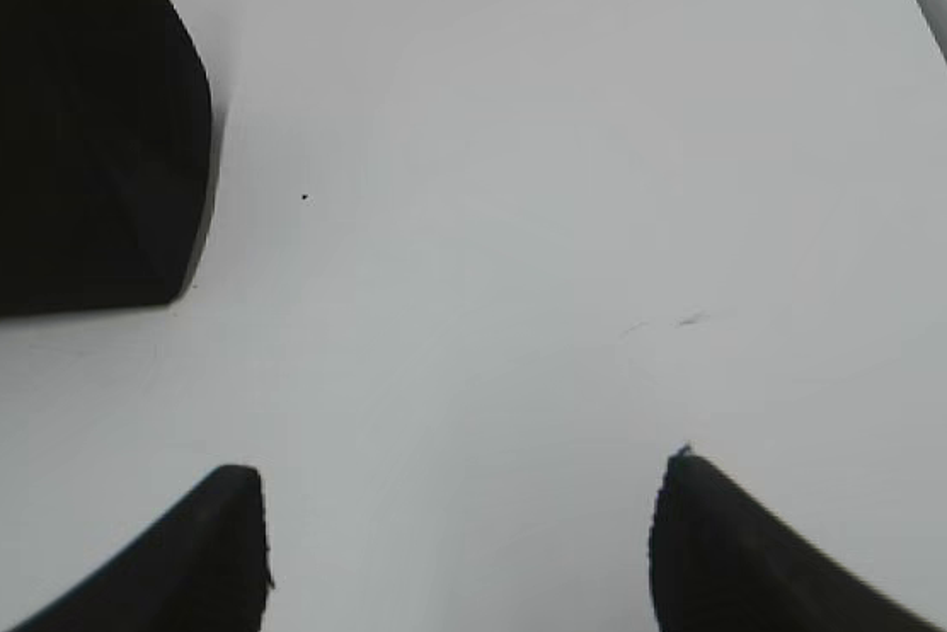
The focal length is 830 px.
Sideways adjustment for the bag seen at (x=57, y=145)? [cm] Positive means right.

-15.7

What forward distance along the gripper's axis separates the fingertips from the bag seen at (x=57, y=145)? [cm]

24.7

